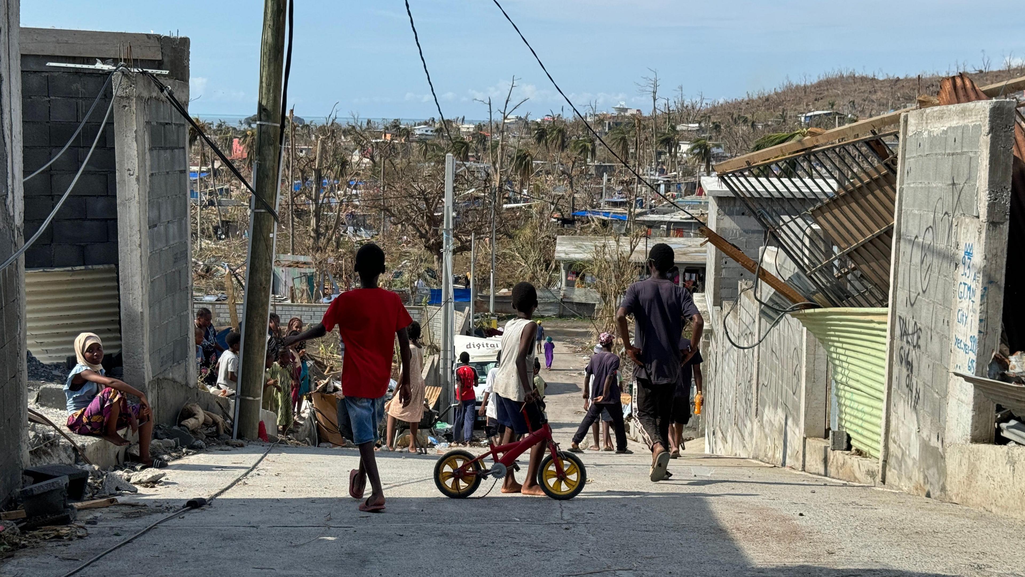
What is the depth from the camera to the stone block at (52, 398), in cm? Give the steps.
Edges: (35, 399), (66, 399)
Actual span across the view ≈ 26.6 cm
Span in the image = 66 - 35 = 31 px
Focal length ≈ 940 px
Depth = focal length · actual span / span in the image = 940 · 26.6 / 31 = 806.6 cm
